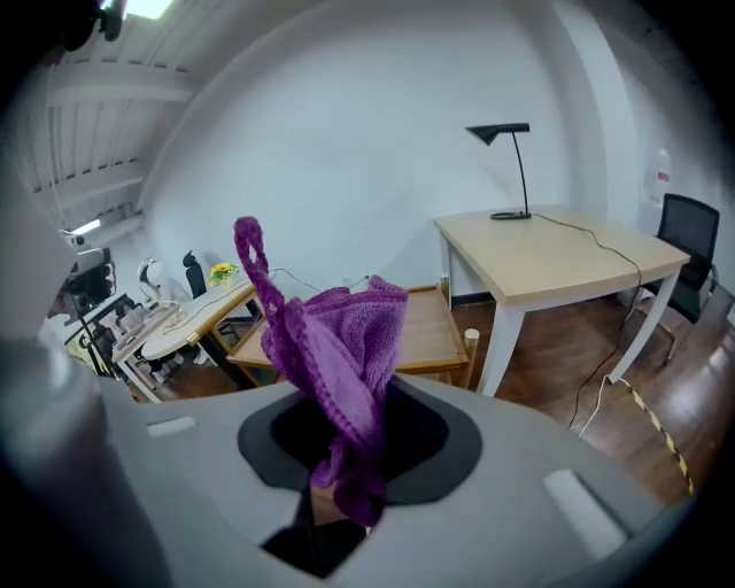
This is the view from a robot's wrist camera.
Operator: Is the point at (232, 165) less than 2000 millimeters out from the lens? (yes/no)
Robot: yes
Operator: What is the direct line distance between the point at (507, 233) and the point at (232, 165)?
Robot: approximately 2029 millimeters
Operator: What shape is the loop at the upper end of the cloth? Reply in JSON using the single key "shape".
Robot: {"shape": "narrow elongated loop"}
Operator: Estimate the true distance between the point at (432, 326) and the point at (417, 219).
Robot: approximately 919 millimeters
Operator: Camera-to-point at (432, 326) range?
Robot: approximately 371 millimeters
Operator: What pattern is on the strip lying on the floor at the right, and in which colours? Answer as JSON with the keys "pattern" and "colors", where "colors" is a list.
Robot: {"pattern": "striped", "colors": ["yellow", "black"]}
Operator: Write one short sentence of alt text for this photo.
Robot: A gripper holds up a purple cloth in a white-walled room with tables and a desk lamp.
